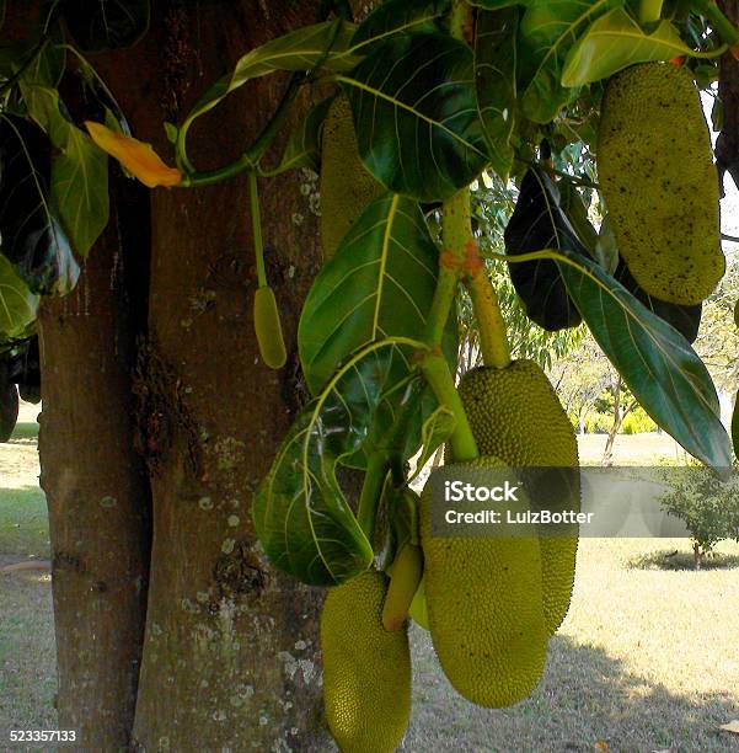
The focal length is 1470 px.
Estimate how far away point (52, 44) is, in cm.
237.3
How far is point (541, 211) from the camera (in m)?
2.454
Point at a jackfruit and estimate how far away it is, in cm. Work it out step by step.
Position in the image: (533, 444)
Edges: (505, 368), (560, 624)
Size in pixels = √((560 - 505)² + (624 - 368)²) = 262 px
Physical size ≈ 32.2 cm
Distance from the camera = focal length × physical size / size in pixels = 1470 × 32.2 / 262 = 180.7 cm
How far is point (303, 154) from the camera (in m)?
2.097
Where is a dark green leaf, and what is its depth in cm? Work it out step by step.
Position in the image: (311, 481)
Edges: (296, 577), (365, 348)
Size in pixels = √((365 - 296)² + (577 - 348)²) = 239 px
Physical size ≈ 27.3 cm
Distance from the camera = focal length × physical size / size in pixels = 1470 × 27.3 / 239 = 167.9 cm
